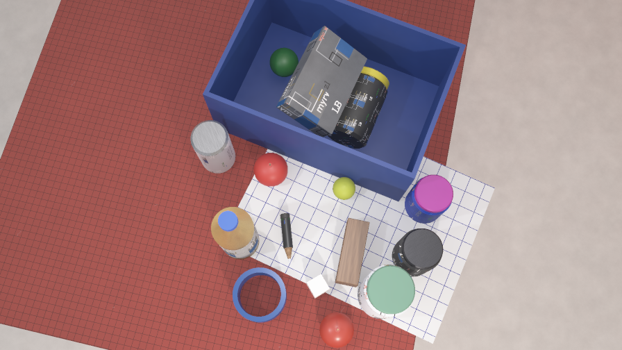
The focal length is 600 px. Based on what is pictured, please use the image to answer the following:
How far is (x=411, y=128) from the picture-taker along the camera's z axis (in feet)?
3.854

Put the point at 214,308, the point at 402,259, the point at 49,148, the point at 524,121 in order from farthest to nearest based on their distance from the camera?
the point at 524,121 → the point at 49,148 → the point at 214,308 → the point at 402,259

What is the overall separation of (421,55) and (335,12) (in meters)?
0.178

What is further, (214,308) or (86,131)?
(86,131)

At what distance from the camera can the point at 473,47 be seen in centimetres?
195.7

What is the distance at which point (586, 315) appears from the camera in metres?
1.738

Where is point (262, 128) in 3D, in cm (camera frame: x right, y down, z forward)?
(-8.4, -8.2, 105.0)

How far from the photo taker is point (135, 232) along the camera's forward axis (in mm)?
1119

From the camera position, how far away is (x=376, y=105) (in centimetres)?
111.2

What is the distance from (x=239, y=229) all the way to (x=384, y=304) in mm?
257

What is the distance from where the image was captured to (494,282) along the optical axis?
5.772ft

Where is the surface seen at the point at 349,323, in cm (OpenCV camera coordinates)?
(6.7, 25.7, 103.6)

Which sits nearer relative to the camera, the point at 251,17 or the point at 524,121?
the point at 251,17

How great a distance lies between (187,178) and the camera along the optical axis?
114.8 centimetres

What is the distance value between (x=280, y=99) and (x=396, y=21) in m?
0.244

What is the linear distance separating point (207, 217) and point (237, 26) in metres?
0.356

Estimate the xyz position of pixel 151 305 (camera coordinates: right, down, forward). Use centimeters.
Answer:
(-28.8, 23.5, 108.5)

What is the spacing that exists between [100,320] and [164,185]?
269 mm

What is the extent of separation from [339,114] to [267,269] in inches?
11.80

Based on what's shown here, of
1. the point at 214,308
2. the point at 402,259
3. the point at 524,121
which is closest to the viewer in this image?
the point at 402,259

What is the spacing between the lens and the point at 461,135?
6.159 ft

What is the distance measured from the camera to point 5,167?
1.149 m
